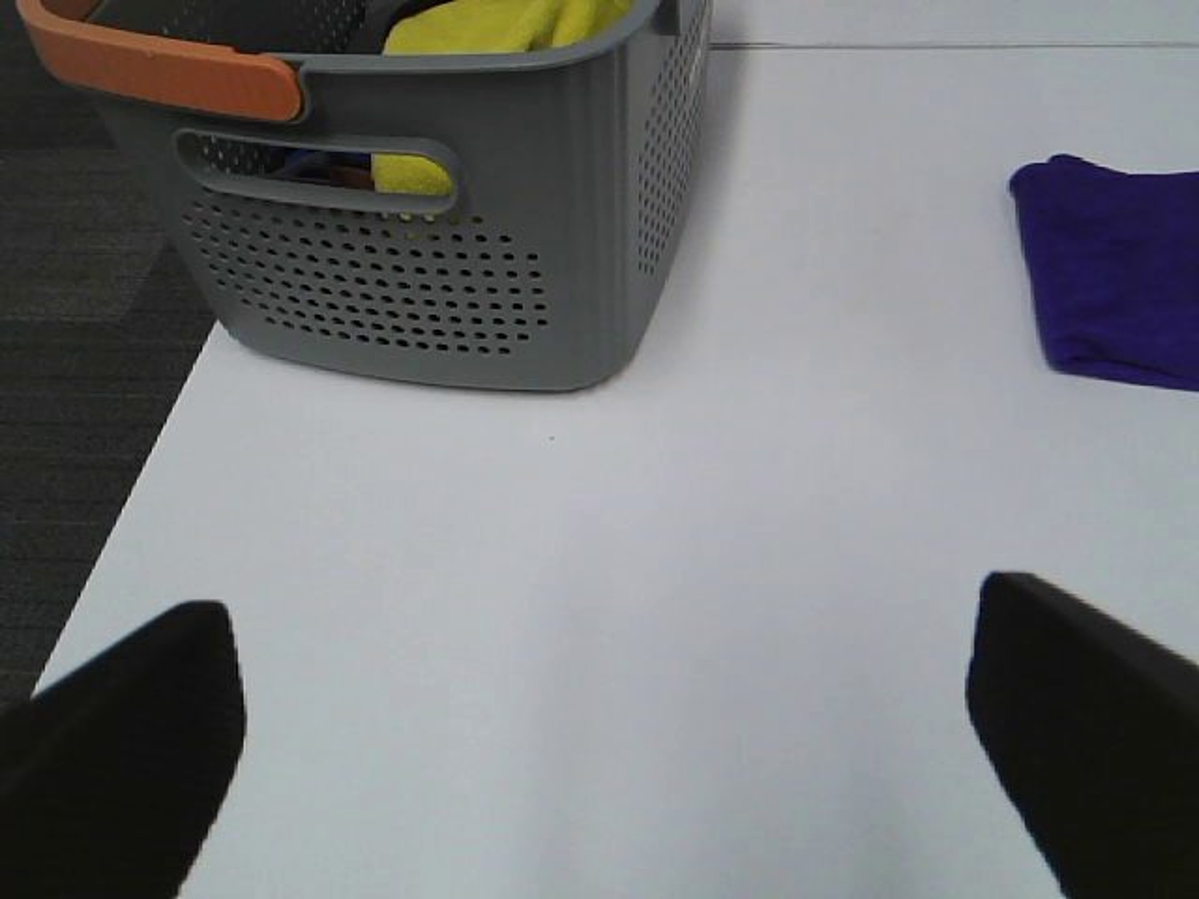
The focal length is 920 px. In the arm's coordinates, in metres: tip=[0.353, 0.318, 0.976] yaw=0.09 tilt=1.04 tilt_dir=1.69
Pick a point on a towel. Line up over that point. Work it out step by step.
Towel: pixel (1115, 272)
Spot straight below the gripper: below the image
Error right in the image ≈ 0.253 m
Error up in the image ≈ 0.288 m
Image right, in the arm's axes = (cos(yaw), sin(yaw)) = (cos(0.09), sin(0.09)) = (0.996, 0.090)
Image up, in the arm's axes = (-sin(yaw), cos(yaw)) = (-0.090, 0.996)
Move = error right * image right + error up * image up = 0.253 * (0.996, 0.090) + 0.288 * (-0.090, 0.996) = (0.226, 0.310) m
New position = tip + move = (0.353, 0.318) + (0.226, 0.310) = (0.579, 0.628) m
Length of the move = sqrt(0.226^2 + 0.310^2) = 0.384 m
Lined up to begin with (within 0.02 m)? 0.384 >= 0.02, so no
